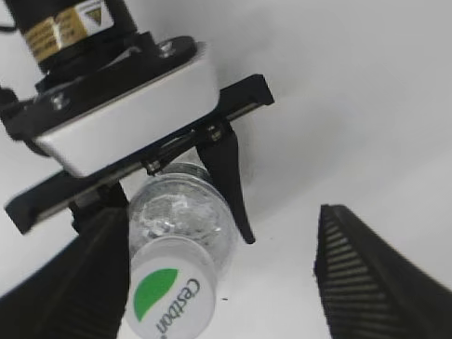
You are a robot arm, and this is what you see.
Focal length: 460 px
### how far do my fingers have to go to hit the white cap at pixel <170, 306>, each way
No need to be exact.
2 cm to the left, 4 cm down, 1 cm forward

